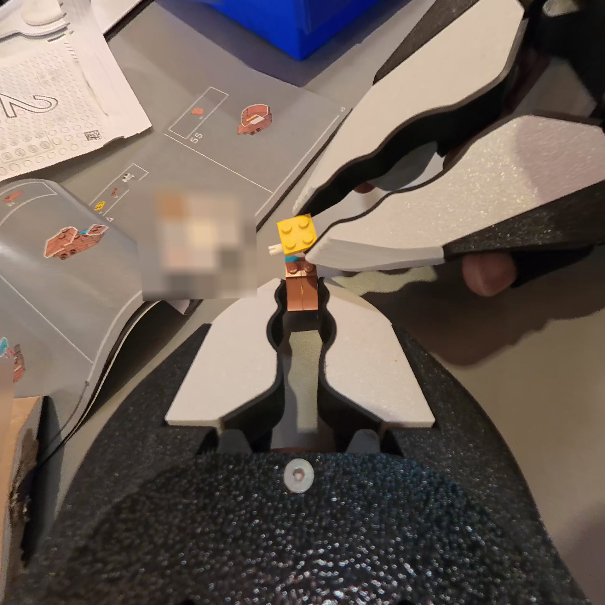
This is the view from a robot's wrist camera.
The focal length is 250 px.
Depth estimate for the yellow four-stud brick at (297, 234), please. In inches, please. Number only. Answer: 4.5
Checking: how far is the small brown brick assembly at (302, 291) from my camera right now? In inches, please. Number only. Answer: 5.0
Seen from the camera, which is farther off, pixel (551, 303) or the blue bin at (294, 26)? Answer: blue bin at (294, 26)
Find the distance between pixel (303, 395) and the camera. In inches, please. Number only. Answer: 5.6
For this image, determine the depth of pixel (570, 380). In inches, please. Number only. Answer: 5.1
Which is the far one, pixel (363, 8) or pixel (590, 81)? Answer: pixel (363, 8)
